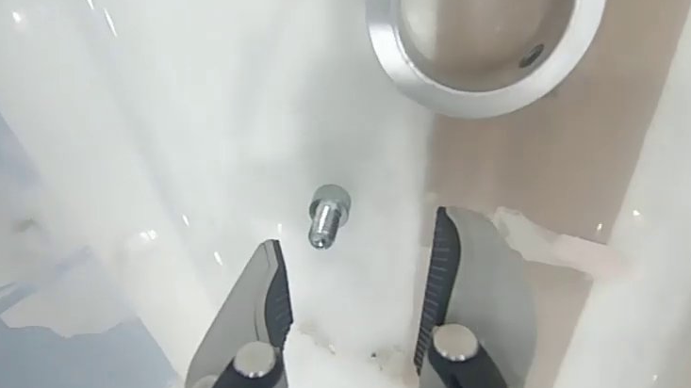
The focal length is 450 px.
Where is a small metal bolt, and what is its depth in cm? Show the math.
Pixel: (329, 204)
Opposite edges: (328, 248), (330, 184)
Span in the image = √((330 − 328)² + (248 − 184)²) = 64 px
Real span ≈ 2.0 cm
Depth = focal length × real span ÷ span in the image = 450 × 2.0 ÷ 64 = 14.1 cm
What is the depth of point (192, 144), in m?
0.139
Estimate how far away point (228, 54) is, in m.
0.121
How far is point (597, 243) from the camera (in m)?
0.148
